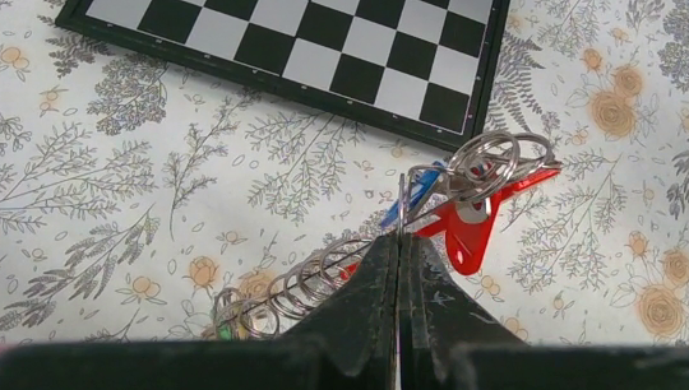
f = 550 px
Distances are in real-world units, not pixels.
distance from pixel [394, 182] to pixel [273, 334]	0.139 m
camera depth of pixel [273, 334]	0.377 m
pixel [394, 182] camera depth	0.418 m
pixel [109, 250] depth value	0.384 m
